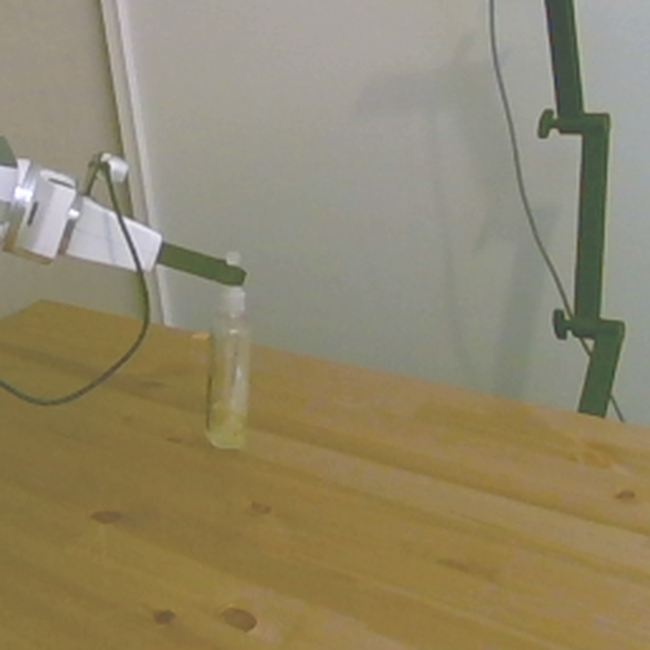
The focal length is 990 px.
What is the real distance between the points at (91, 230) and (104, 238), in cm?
1.2
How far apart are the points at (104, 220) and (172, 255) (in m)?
0.11
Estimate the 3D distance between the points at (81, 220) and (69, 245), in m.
0.02
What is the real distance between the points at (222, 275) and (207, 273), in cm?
1.6
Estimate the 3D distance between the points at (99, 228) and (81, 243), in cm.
2.0
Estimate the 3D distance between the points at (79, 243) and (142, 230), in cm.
5.4
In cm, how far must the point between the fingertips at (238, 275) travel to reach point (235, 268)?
1.3
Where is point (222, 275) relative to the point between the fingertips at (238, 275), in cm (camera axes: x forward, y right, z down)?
-1.3, -1.5, -0.1
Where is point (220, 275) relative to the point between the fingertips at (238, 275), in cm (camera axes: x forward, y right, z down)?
-1.4, -1.7, -0.1
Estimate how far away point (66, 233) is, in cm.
84.0
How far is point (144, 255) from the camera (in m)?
0.83
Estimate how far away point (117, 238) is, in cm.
83.2
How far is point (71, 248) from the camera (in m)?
0.84
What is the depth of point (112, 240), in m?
0.83
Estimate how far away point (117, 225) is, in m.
0.83
